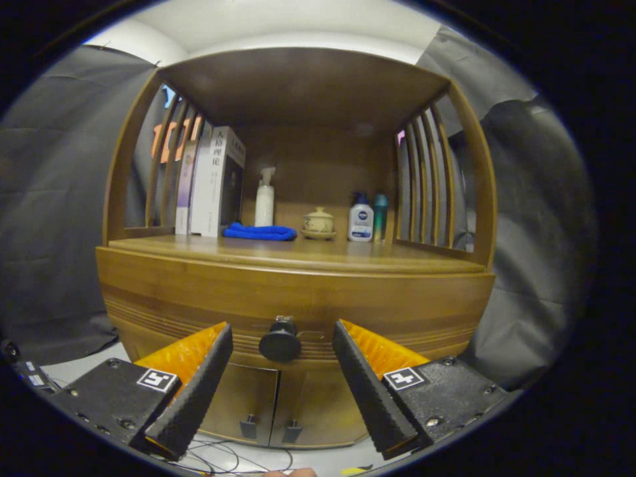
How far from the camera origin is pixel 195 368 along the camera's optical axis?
0.235 ft

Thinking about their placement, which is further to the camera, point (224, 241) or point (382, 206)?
point (382, 206)

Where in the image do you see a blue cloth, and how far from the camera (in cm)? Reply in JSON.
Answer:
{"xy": [259, 232], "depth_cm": 39.8}

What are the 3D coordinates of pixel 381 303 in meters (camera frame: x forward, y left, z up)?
(0.206, -0.069, -0.076)

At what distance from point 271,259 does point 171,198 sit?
0.318 m

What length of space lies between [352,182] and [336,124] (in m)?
0.195

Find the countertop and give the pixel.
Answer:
[311,255]

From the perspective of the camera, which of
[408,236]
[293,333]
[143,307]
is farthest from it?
[408,236]

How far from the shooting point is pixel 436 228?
36.6 centimetres

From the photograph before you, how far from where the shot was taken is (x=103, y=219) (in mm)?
179

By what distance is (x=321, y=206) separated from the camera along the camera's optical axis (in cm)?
54.9

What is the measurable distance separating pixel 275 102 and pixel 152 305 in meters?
0.522

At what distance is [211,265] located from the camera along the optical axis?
7.55 inches

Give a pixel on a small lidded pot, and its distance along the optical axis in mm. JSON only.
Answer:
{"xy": [319, 221], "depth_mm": 472}

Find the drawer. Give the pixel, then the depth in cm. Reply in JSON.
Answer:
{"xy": [290, 311], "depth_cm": 20.0}

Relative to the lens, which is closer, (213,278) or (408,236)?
(213,278)

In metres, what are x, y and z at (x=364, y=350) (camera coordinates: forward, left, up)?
(0.106, -0.030, -0.074)

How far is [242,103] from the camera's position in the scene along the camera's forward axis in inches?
15.18

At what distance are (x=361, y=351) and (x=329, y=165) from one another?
52.7 cm

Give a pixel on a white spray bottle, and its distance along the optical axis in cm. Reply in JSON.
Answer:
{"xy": [265, 197], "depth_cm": 48.8}

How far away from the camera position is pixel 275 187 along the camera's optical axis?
53.4 cm

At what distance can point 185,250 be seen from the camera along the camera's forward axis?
209 mm
